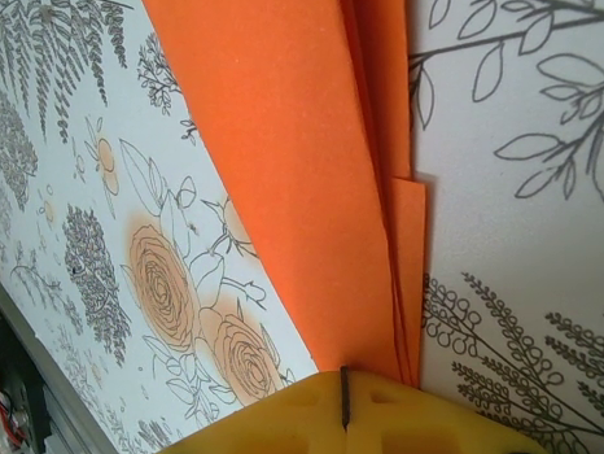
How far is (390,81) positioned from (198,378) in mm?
111

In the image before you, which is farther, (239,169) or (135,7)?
(135,7)

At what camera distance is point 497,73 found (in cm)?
5.9

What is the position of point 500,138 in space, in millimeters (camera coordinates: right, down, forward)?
(25, -11, 60)

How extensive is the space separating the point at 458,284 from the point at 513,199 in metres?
0.016

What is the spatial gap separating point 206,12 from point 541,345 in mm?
72

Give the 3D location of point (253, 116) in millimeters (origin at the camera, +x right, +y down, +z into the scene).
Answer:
(-8, -18, 84)

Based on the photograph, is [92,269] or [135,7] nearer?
[135,7]

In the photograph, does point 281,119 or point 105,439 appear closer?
point 281,119

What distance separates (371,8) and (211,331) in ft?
0.310

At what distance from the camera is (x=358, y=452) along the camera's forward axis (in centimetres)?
6.4

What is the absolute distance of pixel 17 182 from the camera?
249mm

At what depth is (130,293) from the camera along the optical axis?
17.3 centimetres

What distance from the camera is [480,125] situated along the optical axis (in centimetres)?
6.2

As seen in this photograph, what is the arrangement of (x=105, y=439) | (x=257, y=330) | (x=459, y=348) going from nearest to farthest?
(x=459, y=348), (x=257, y=330), (x=105, y=439)

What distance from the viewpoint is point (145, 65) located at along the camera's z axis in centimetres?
12.4

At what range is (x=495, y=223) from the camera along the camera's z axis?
0.064m

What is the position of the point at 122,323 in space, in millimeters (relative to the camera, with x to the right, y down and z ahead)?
(-64, 34, 187)

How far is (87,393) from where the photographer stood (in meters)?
0.253

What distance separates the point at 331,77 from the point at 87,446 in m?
0.285

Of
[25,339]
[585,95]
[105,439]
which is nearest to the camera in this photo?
[585,95]

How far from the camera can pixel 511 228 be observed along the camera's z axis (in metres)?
0.063

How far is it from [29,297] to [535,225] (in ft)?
0.995
